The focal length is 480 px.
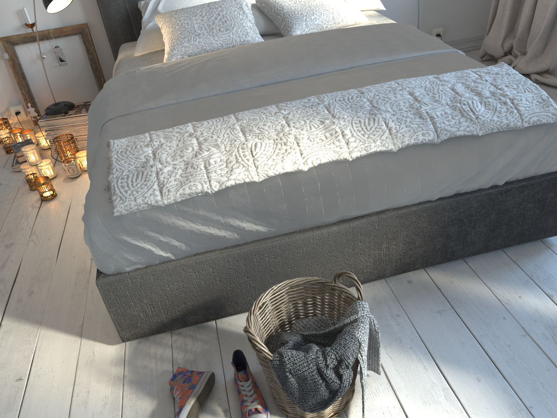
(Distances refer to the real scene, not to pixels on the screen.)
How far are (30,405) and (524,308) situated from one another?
5.27ft

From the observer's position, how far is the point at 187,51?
2400 millimetres

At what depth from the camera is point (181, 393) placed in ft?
4.61

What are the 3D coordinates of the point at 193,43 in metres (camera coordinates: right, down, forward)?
(-0.42, -0.86, 2.39)

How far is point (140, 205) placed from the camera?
4.45ft

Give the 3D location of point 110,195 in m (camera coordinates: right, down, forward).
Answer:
(-0.49, -0.07, 1.40)

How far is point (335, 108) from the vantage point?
1.57m

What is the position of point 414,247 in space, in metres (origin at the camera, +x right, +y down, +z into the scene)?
(0.47, 0.10, 1.67)

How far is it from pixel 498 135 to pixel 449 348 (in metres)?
0.68

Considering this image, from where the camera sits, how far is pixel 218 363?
154cm

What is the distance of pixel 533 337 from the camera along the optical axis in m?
1.49

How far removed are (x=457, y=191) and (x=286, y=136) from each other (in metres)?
0.61

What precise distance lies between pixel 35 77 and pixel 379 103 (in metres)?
2.54

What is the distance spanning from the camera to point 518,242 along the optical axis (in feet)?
5.81

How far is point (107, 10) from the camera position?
9.43 feet

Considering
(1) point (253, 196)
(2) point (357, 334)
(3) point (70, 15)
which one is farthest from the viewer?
(3) point (70, 15)

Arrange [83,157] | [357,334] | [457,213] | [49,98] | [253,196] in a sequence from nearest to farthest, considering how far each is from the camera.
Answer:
[357,334] < [253,196] < [457,213] < [83,157] < [49,98]

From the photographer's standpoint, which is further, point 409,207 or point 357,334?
point 409,207

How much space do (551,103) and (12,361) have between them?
197 cm

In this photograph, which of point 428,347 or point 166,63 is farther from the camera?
point 166,63

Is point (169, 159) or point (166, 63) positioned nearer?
point (169, 159)

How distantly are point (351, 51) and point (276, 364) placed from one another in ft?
4.77

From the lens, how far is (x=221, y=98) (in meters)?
1.93
